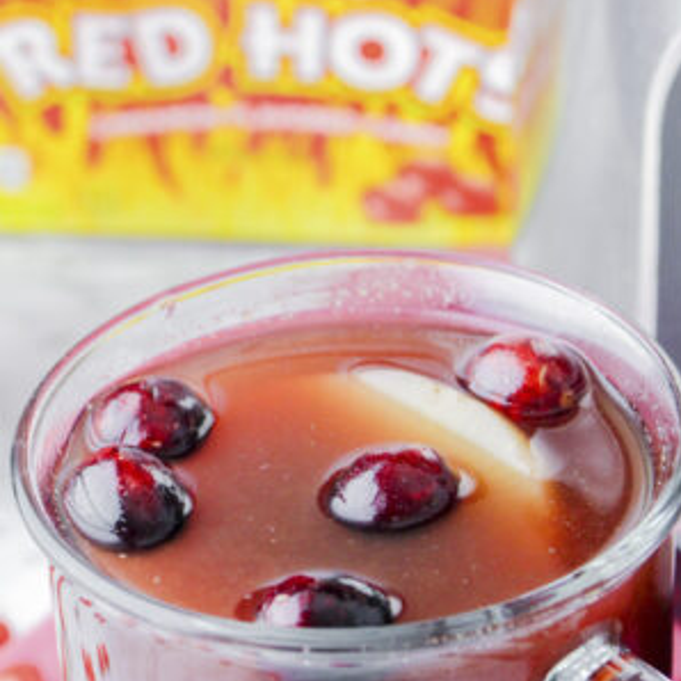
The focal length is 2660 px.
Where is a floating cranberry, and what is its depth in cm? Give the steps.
Position in the image: (318, 602)
Edges: (238, 604), (398, 604)
Apparent size = 398 - 238 = 160 px
Physical size: about 2.3 cm
Depth = focal length * physical size / apparent size = 2660 * 2.3 / 160 = 38.2 cm
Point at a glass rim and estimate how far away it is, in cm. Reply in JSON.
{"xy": [396, 634], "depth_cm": 36.8}
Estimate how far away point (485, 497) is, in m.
0.42
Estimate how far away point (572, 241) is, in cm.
53.3
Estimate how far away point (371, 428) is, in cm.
43.2
